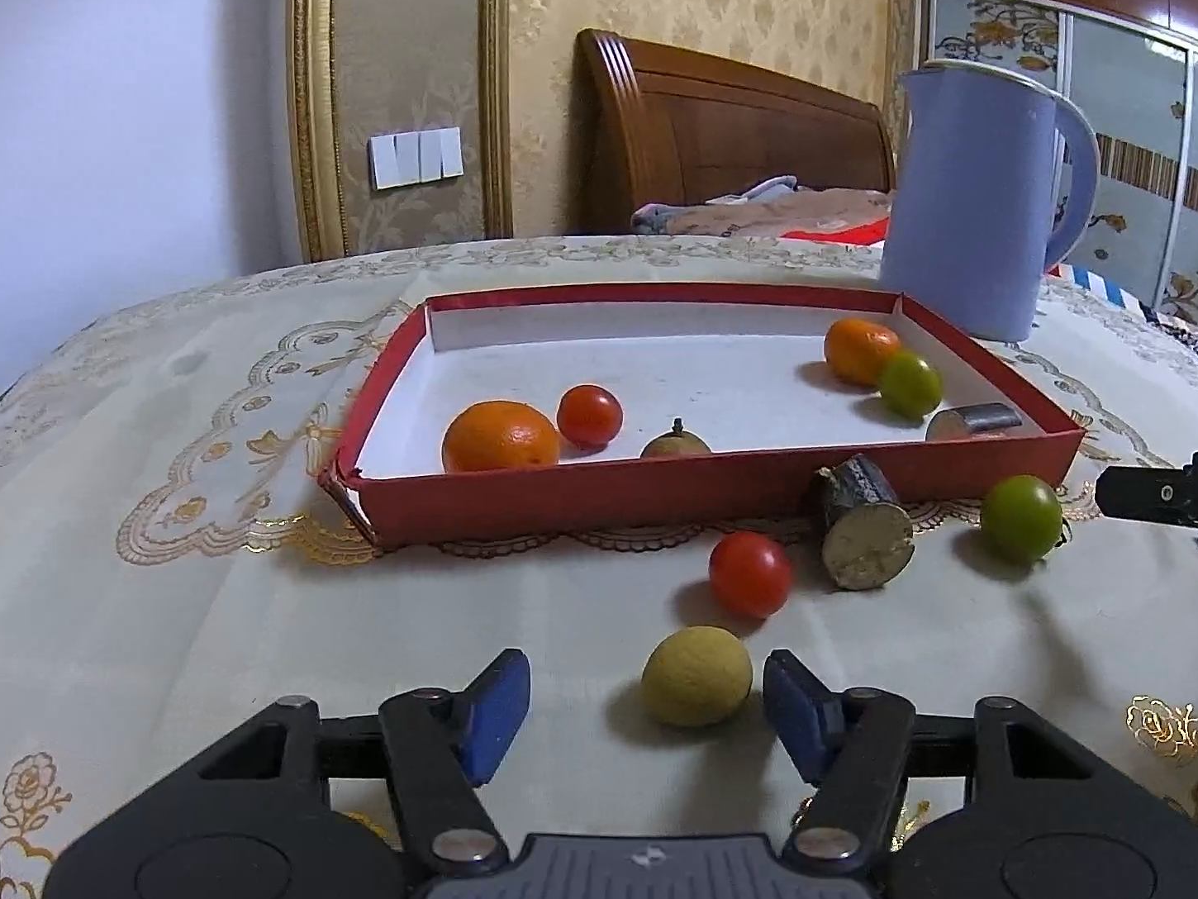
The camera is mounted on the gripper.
<question>Reading the photo as a north-up map, which of the yellow-green round fruit seen at 696,676 or the dark cut cylinder seen at 868,523 would you reach first when walking in from its northern edge?
(A) the dark cut cylinder
(B) the yellow-green round fruit</question>
<answer>A</answer>
<question>As a shutter curtain closes across the frame starting from the right, which is hidden last, the red tomato seen at 750,574 or the green fruit seen at 1021,516?
(A) the red tomato
(B) the green fruit</question>
<answer>A</answer>
<question>If you listed the objects in the order a Hebrew reader scans a line, which comes last, the green fruit seen at 1021,516 or the red tomato seen at 750,574?
(A) the red tomato
(B) the green fruit</question>
<answer>A</answer>
<question>Using screen coordinates where y increases downward, is the dy needed to move a cursor from the yellow-green round fruit seen at 696,676 to the green fruit seen at 1021,516 negative or positive?
(A) negative
(B) positive</question>
<answer>A</answer>
